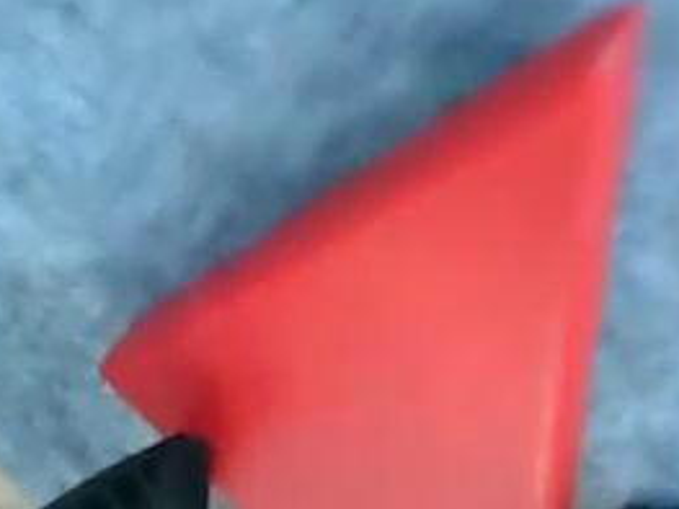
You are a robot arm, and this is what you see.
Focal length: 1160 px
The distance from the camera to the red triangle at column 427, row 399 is 108 mm.
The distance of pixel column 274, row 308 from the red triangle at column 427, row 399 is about 16 mm.
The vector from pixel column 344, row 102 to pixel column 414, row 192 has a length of 10 mm.
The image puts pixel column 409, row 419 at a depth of 110 mm.
